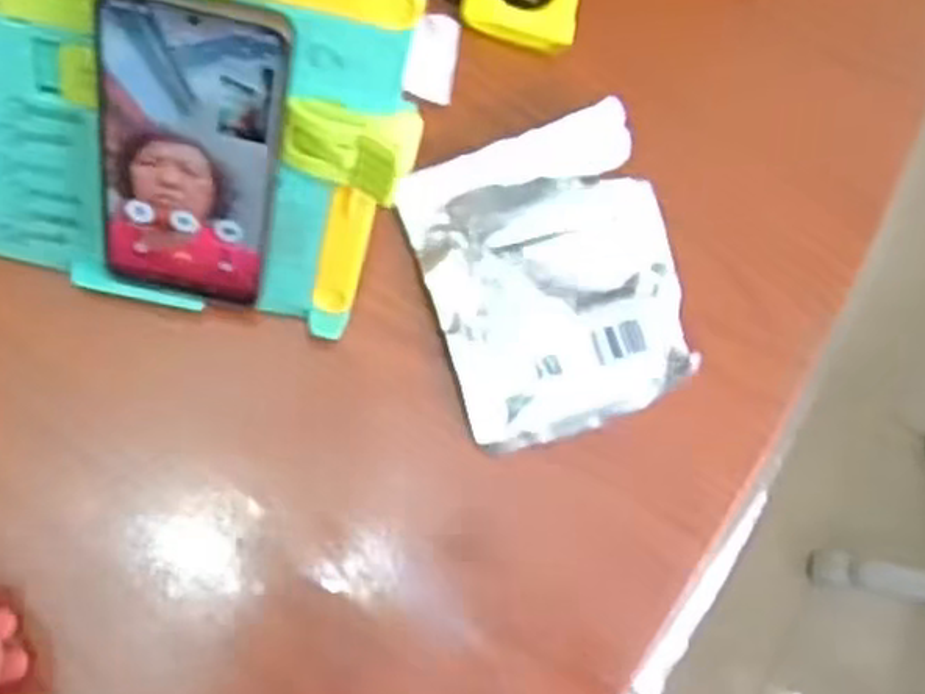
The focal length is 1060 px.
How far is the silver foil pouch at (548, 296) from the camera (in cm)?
57.2
